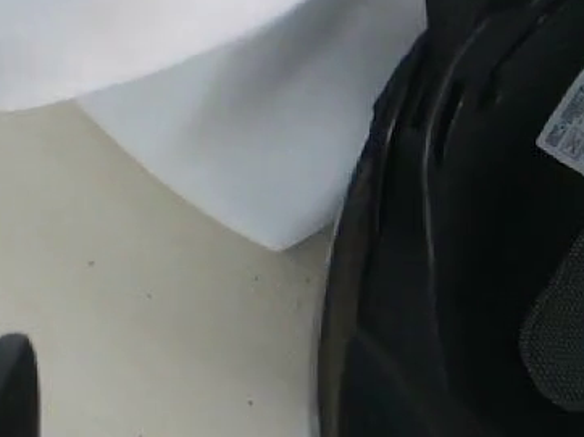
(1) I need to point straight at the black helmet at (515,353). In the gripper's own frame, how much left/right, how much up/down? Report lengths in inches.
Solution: right 4, then down 3
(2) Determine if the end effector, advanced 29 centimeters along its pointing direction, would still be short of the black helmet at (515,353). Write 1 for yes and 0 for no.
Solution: 0
